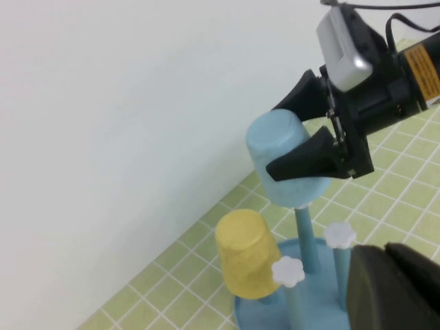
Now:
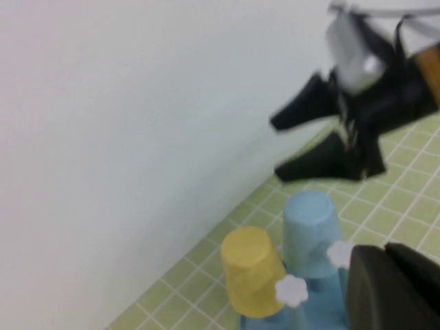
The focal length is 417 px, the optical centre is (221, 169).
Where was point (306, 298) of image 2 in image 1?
[302, 278]
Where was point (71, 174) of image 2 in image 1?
[63, 154]
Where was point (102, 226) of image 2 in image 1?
[94, 207]
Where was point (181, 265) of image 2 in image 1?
[174, 248]
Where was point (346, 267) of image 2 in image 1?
[342, 249]
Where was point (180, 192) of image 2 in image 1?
[174, 174]
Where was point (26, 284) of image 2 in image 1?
[17, 264]
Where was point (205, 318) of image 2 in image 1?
[198, 300]
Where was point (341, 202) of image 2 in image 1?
[335, 187]
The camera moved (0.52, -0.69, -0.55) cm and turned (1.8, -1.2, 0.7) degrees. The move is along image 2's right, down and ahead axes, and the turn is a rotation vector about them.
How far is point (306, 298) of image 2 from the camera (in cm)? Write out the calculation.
In image 1: (302, 278)
Lens distortion: small
Corrected for the turn = (302, 278) rotated by (-1.8, 1.2, -0.7) degrees = (313, 292)
Parallax in x = 313 − 306 = 7 px, too small to triangulate
Depth by eye ≈ 39.0 cm
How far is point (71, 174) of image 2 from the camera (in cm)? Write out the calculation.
In image 1: (63, 154)
Lens distortion: small
Corrected for the turn = (63, 154) rotated by (-1.8, 1.2, -0.7) degrees = (73, 169)
Parallax in y = 169 − 174 = -5 px, too small to triangulate
Depth by eye ≈ 50.5 cm
